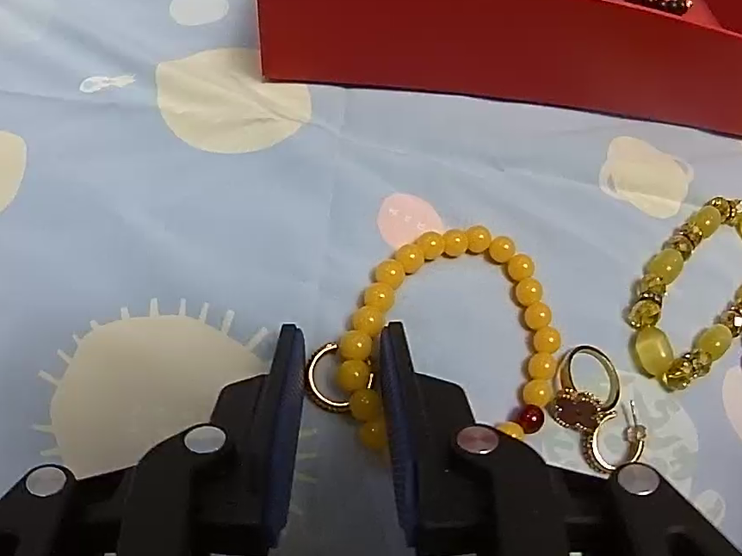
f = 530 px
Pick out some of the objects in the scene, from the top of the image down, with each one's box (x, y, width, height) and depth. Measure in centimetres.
- yellow bead bracelet: [306, 225, 255, 225]; 12.5 cm
- gold hoop earring: [583, 400, 64, 74]; 11.7 cm

